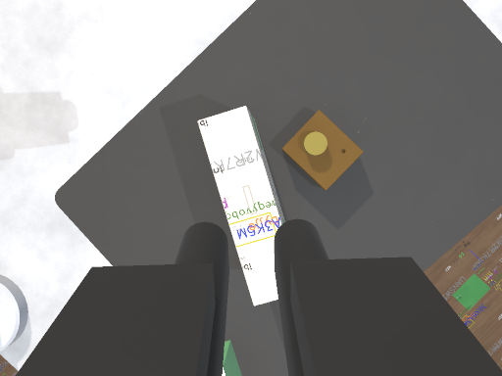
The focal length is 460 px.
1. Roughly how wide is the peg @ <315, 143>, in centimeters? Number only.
2.2
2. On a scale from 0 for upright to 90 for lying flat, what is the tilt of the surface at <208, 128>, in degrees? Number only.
90
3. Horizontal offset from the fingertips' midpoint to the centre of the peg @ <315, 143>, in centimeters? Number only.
5.9
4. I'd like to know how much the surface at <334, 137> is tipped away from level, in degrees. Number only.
0
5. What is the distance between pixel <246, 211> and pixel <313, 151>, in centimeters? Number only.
10.6
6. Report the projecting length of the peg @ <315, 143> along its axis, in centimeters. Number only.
1.4
